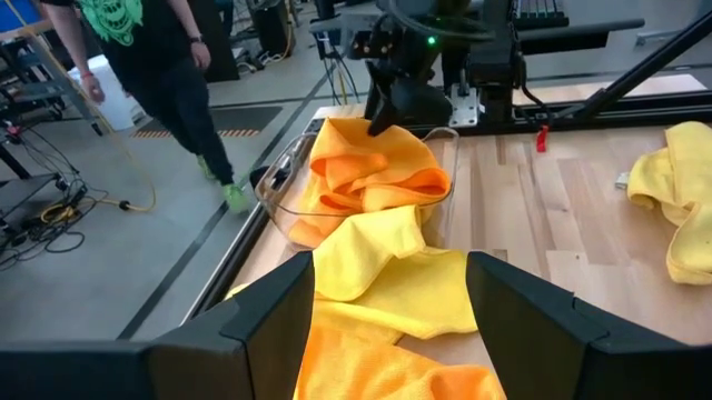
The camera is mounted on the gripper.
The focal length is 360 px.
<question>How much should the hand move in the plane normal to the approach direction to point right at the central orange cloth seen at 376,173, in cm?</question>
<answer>Move 1.0 centimetres to the right and 6.4 centimetres down.</answer>
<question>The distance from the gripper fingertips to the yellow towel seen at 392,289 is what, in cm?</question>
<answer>Close to 33.4 centimetres.</answer>
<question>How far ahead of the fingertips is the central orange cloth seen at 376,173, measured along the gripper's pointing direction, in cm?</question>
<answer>34.0 centimetres.</answer>
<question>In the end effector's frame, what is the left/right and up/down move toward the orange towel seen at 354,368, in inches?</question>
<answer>Aligning the claw with the orange towel seen at 354,368 in the tool frame takes 0.6 inches to the left and 8.6 inches down.</answer>
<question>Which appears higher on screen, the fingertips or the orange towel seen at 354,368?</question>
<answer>In the picture, the fingertips appear higher than the orange towel seen at 354,368.</answer>
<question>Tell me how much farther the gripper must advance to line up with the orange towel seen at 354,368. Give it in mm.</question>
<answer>182 millimetres forward.</answer>
